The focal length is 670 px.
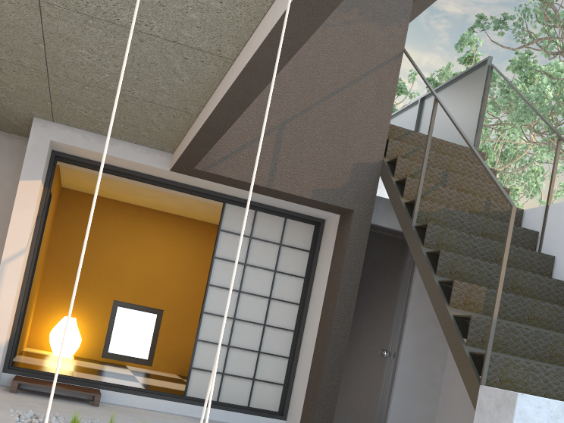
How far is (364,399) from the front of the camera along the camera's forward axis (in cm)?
606

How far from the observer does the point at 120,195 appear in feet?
26.9

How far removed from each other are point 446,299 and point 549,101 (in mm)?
4883

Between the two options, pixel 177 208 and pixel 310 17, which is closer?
pixel 310 17

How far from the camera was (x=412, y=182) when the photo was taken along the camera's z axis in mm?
5471

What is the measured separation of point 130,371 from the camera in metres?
7.70

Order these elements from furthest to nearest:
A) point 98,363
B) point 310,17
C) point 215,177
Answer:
point 98,363
point 215,177
point 310,17

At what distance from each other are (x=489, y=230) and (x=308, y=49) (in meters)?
2.13

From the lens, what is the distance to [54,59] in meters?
4.06

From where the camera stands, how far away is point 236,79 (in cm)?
342

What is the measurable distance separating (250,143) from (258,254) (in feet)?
3.90

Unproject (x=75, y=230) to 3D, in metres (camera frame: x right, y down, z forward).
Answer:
(-2.62, 0.23, 8.43)

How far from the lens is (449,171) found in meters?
5.86

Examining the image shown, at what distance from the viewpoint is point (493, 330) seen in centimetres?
382

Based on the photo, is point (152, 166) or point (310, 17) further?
point (152, 166)

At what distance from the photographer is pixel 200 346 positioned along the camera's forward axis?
603 cm

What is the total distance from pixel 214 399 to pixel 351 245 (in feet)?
6.22

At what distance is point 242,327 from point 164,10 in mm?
3598

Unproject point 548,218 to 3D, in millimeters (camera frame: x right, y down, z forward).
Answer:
(2112, 66, 5440)

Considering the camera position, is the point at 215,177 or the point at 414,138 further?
the point at 414,138

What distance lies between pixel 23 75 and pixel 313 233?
10.0ft

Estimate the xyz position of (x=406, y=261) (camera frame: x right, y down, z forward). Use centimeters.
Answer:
(118, 48, 636)

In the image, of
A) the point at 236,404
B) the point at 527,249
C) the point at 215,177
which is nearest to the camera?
the point at 527,249
